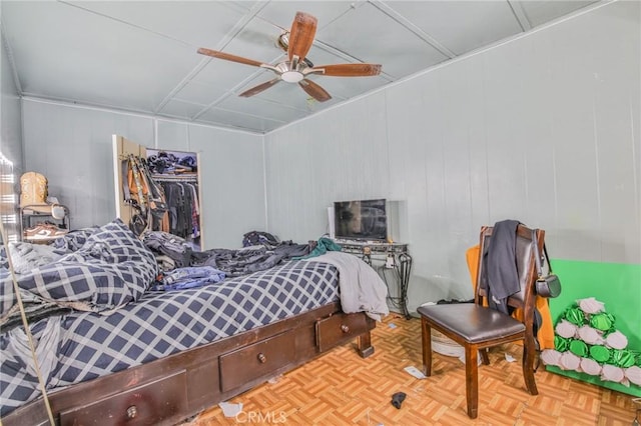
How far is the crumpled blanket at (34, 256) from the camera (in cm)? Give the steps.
Edges: (10, 256), (60, 256)
Actual size ≈ 27.0 cm
Size in the image = 60 - 10 = 50 px
Focal length ≈ 290 px
Depth = focal length × actual size / size in the image = 290 × 27.0 / 50 = 156.6 cm
